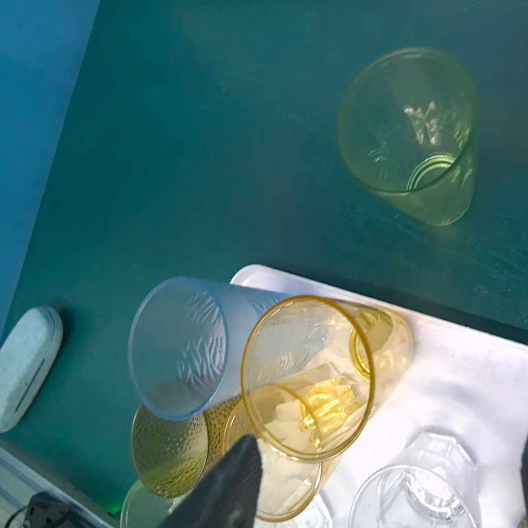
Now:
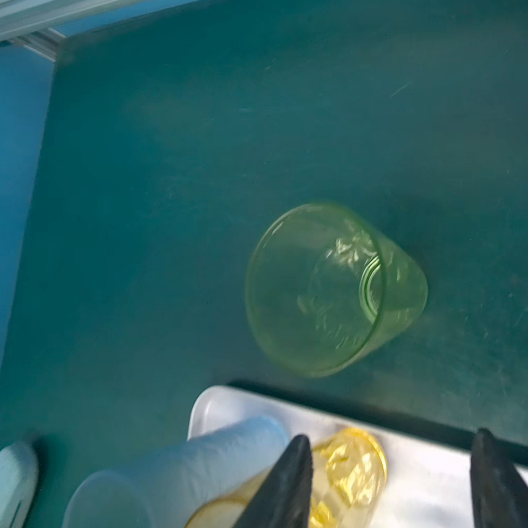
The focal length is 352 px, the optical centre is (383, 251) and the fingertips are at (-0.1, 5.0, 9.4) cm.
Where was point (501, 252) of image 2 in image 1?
out of view
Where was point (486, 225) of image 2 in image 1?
out of view
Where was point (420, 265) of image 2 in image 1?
[473, 171]
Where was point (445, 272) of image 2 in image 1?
[492, 180]
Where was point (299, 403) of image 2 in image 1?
[334, 286]
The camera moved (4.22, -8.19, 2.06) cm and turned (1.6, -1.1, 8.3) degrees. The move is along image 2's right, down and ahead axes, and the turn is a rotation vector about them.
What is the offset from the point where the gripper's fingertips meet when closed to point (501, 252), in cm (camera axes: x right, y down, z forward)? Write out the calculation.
Same point in image 1: out of view, so can't triangulate
Depth ≈ 28.1 cm
Right of the camera = (x − centre x) × depth / focal length = (501 − 383) × 28.1 / 352 = 9.4 cm
Down from the camera = (y − centre y) × depth / focal length = (252 − 251) × 28.1 / 352 = 0.1 cm
From the fingertips = (right, down, depth) − fingertips = (9.4, 0.1, 28.1) − (-0.1, 5.0, 9.4) = (9.5, -4.9, 18.7) cm
Would the fingertips close on that exact spot? no
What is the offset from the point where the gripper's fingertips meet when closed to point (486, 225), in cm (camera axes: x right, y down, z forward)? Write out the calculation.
Same point in image 1: out of view, so can't triangulate
Depth ≈ 28.8 cm
Right of the camera ≈ 8.5 cm
Down from the camera ≈ -1.9 cm
From the fingertips = (right, down, depth) − fingertips = (8.5, -1.9, 28.8) − (-0.1, 5.0, 9.4) = (8.6, -6.9, 19.4) cm
Would the fingertips close on that exact spot? no
